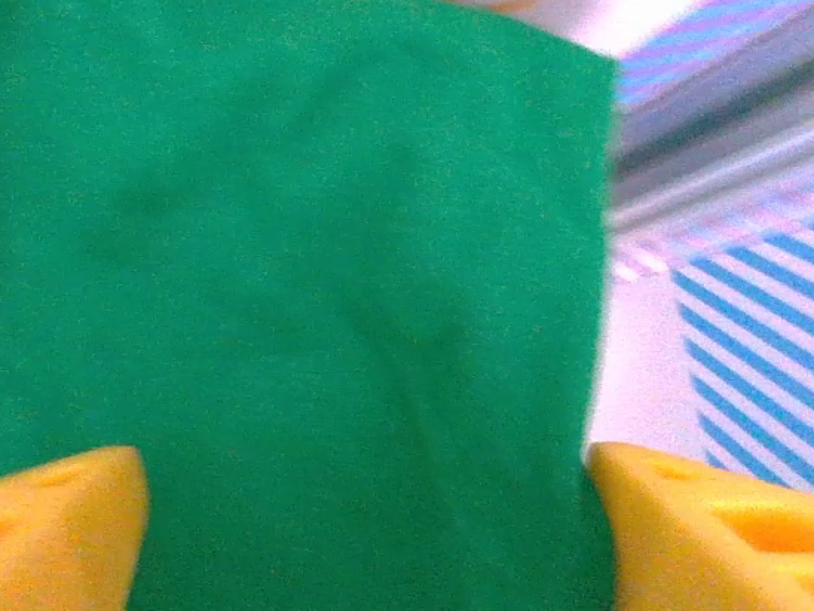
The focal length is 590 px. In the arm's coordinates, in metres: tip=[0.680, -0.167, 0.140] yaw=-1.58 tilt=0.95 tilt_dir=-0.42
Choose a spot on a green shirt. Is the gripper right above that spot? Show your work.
Green shirt: at (257, 226)
Spot straight below the gripper: (361, 476)
Error right in the image: about -0.019 m
Error up in the image: about 0.041 m
Image right, in the arm's axes = (cos(yaw), sin(yaw)) = (cos(-1.58), sin(-1.58)) = (-0.009, -1.000)
Image up, in the arm's axes = (-sin(yaw), cos(yaw)) = (1.000, -0.009)
Move = error right * image right + error up * image up = -0.019 * (-0.009, -1.000) + 0.041 * (1.000, -0.009) = (0.041, 0.019) m
Target = tip + move = (0.680, -0.167) + (0.041, 0.019) = (0.721, -0.148) m
Length of the move = sqrt(0.041^2 + 0.019^2) = 0.045 m
Lined up (within 0.02 m)? 0.045 >= 0.02, so no
